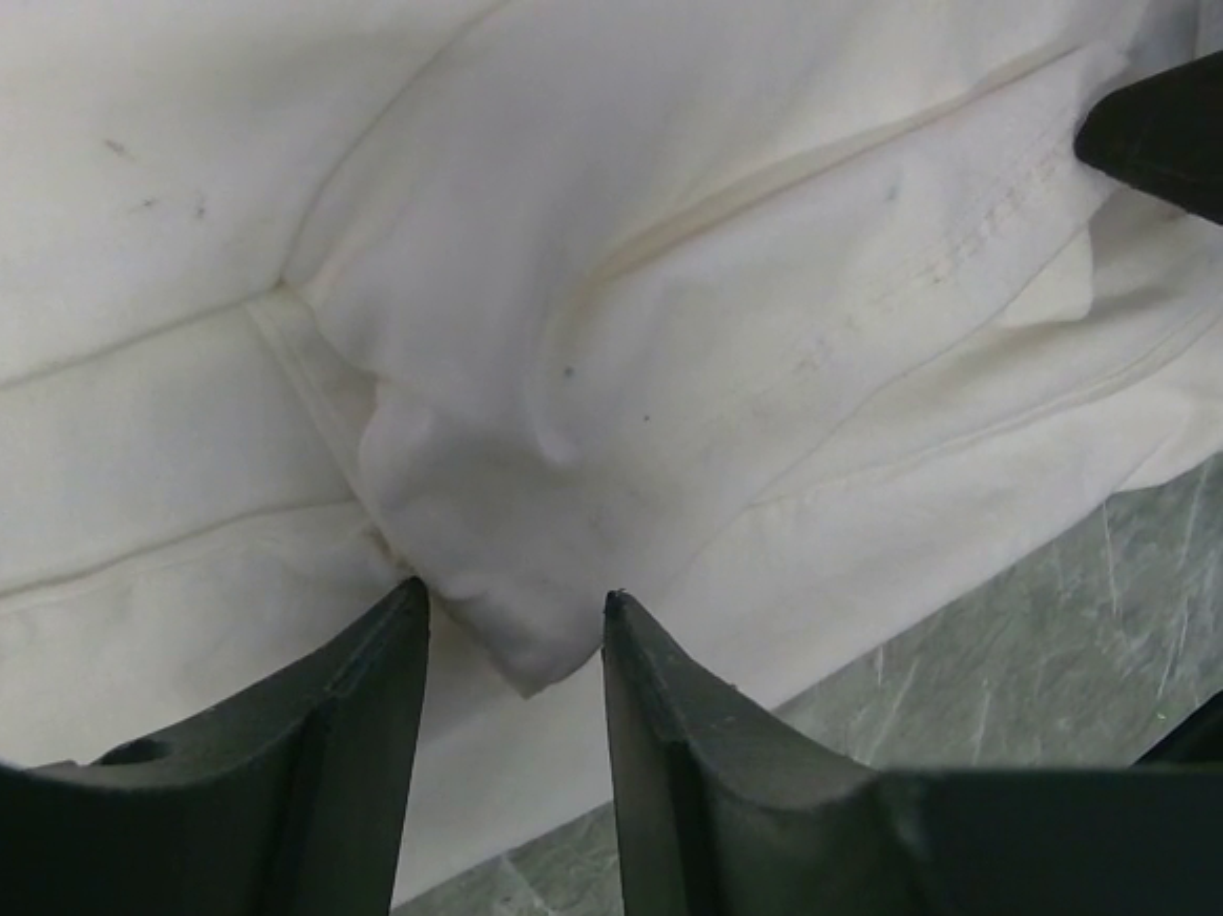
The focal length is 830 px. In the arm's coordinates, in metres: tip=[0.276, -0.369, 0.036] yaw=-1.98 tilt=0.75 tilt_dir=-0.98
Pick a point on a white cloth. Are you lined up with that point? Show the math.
White cloth: pixel (744, 314)
Going straight down, the gripper lands at: (514, 607)
Gap right in the picture ≈ 0.046 m
Gap up in the picture ≈ 0.052 m
Picture right, in the arm's axes = (cos(yaw), sin(yaw)) = (cos(-1.98), sin(-1.98)) = (-0.398, -0.917)
Picture up, in the arm's axes = (-sin(yaw), cos(yaw)) = (0.917, -0.398)
Move = gap right × picture right + gap up × picture up = 0.046 × (-0.398, -0.917) + 0.052 × (0.917, -0.398) = (0.029, -0.063) m
Goal = tip + move = (0.276, -0.369) + (0.029, -0.063) = (0.305, -0.432) m
Distance to move = √(0.029² + (-0.063)²) = 0.069 m
Lined up (within 0.02 m)? 0.069 ≥ 0.02, so no
